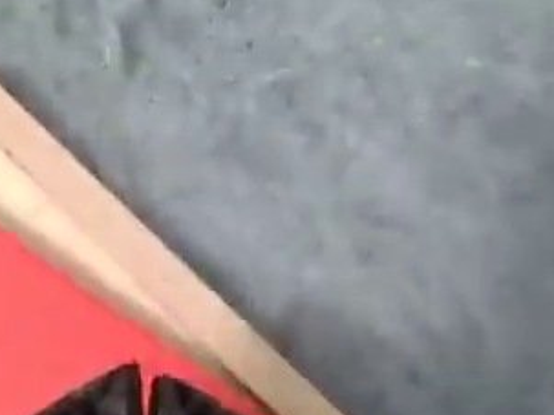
**Question:** Guess how far the spot at column 368, row 372 is from the lens. A rough figure will do. Answer in a sentence.
**Answer:** As far as I can tell, the spot at column 368, row 372 is 18 cm from the camera.

**Question:** The red triangle at column 33, row 326 and the spot at column 359, row 152: which one is nearer to the camera? Answer in a sentence.
**Answer:** Out of the red triangle at column 33, row 326 and the spot at column 359, row 152, closest to the camera is the red triangle at column 33, row 326.

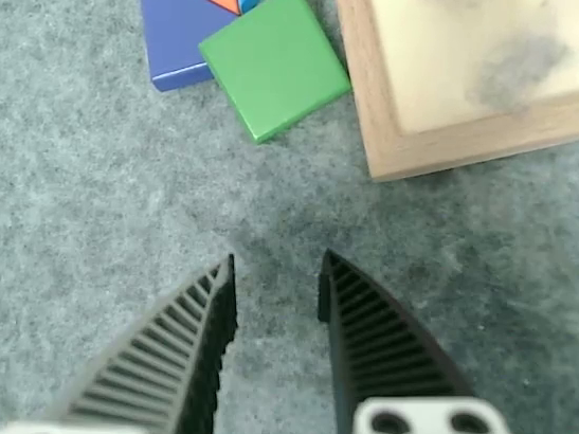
**Question:** Guess how far the tray at column 477, row 138 is from the lens. A rough figure will do. Answer in a sentence.
**Answer:** As far as I can tell, the tray at column 477, row 138 is 13 cm from the camera.

**Question:** The green square at column 277, row 60 and the spot at column 149, row 390: which one is nearer to the camera? Answer in a sentence.
**Answer:** Out of the green square at column 277, row 60 and the spot at column 149, row 390, closest to the camera is the spot at column 149, row 390.

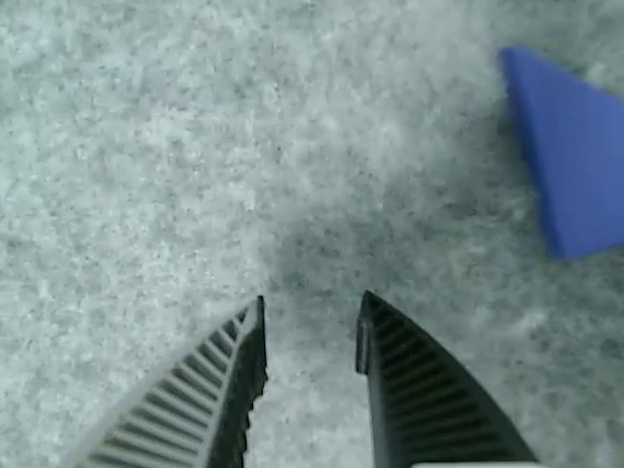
**Question:** Guess how far the spot at column 149, row 79 is from the lens. A rough figure will do. Answer in a sentence.
**Answer:** As far as I can tell, the spot at column 149, row 79 is 13 cm from the camera.

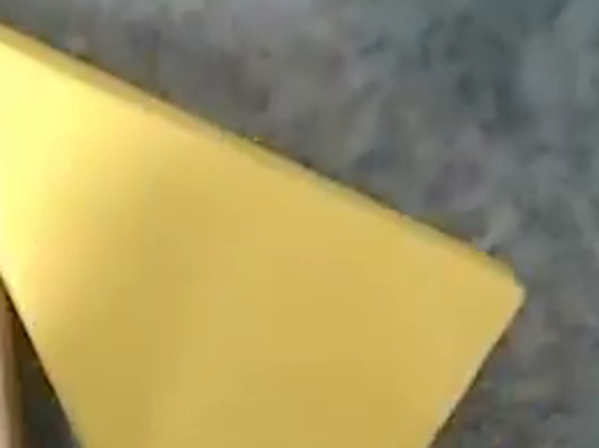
**Question:** Guess how far the yellow triangle at column 204, row 329 is from the lens. A rough figure will do. Answer in a sentence.
**Answer:** As far as I can tell, the yellow triangle at column 204, row 329 is 10 cm from the camera.

